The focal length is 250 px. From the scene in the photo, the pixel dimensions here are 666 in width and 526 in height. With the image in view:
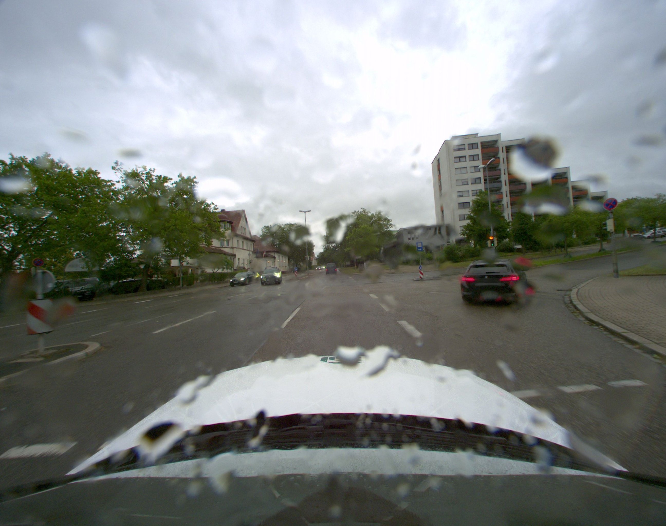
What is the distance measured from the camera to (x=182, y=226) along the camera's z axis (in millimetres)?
20320

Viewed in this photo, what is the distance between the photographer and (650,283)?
31.9 ft

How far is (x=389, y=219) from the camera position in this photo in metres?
78.7

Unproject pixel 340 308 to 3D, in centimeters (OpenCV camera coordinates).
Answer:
(11, 164, 887)

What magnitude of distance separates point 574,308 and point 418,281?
12.6 m

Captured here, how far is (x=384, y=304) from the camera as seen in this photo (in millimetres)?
9208

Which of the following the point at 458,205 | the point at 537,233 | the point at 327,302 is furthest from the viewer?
the point at 458,205

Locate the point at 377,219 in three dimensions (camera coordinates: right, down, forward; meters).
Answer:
(12.34, -12.80, 77.91)

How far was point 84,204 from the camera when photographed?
19.7 meters

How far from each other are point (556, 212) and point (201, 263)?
41.0 meters

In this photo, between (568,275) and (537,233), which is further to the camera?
(537,233)

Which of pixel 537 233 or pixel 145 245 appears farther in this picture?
pixel 537 233

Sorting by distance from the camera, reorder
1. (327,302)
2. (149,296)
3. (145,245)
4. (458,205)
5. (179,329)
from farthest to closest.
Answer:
1. (458,205)
2. (149,296)
3. (145,245)
4. (327,302)
5. (179,329)

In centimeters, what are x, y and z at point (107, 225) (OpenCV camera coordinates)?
(-2005, -308, 2169)

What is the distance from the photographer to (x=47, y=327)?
447cm

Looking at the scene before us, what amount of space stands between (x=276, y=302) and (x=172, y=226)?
1436cm

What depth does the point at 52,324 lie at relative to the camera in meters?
4.52

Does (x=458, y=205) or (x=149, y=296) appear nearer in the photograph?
(x=149, y=296)

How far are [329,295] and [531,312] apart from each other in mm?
8409

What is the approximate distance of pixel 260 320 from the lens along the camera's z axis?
7522 mm

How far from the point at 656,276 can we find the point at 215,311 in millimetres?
19107

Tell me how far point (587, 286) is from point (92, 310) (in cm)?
1668

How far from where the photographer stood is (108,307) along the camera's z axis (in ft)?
16.3
